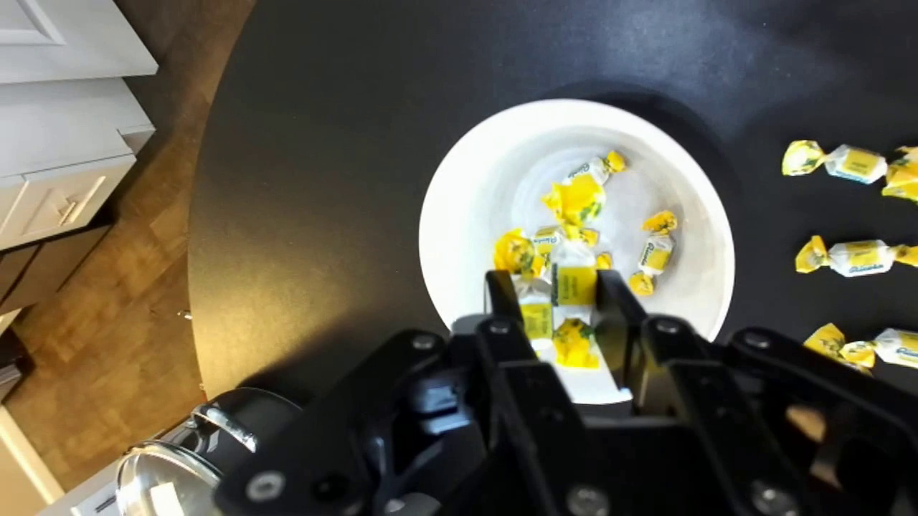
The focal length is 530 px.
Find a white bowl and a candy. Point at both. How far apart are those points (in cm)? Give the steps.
White bowl: pixel (518, 153), depth ≈ 29.8 cm
Candy: pixel (661, 223), depth ≈ 29.1 cm
Difference across the image ≈ 8.8 cm
Depth difference = 29.8 - 29.1 = 0.7 cm
Total distance = √(difference across the image² + depth difference²) = √(8.8² + 0.7²) = 8.8 cm
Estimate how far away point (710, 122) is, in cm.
28.1
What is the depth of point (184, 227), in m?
1.707
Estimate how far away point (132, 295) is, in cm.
199.6
